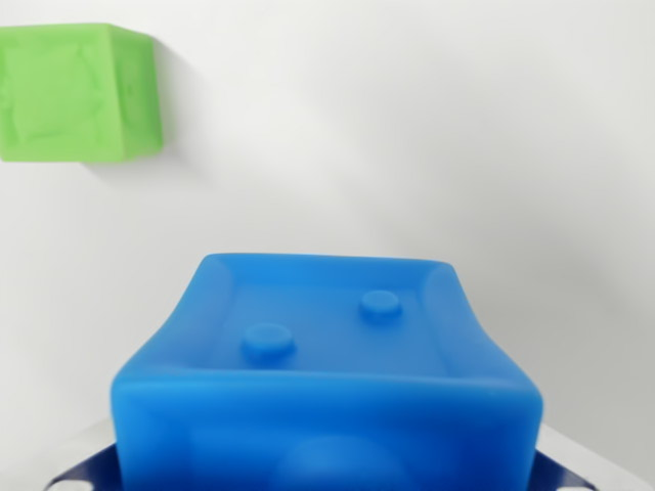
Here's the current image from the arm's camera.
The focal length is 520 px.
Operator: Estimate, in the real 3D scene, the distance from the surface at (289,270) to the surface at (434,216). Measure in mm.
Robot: About 189mm apart.
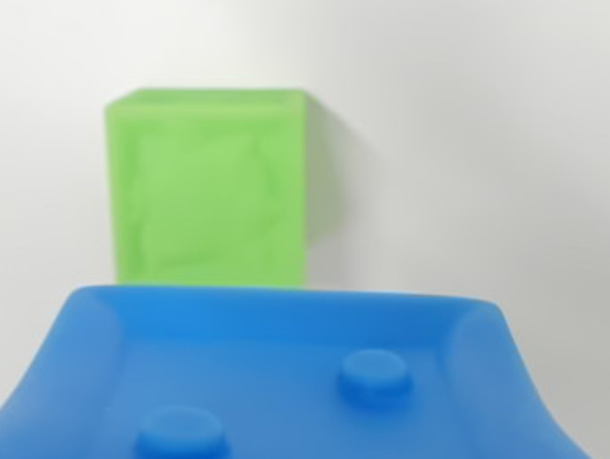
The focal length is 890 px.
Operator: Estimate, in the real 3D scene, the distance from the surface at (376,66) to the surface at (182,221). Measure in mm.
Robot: About 85mm apart.
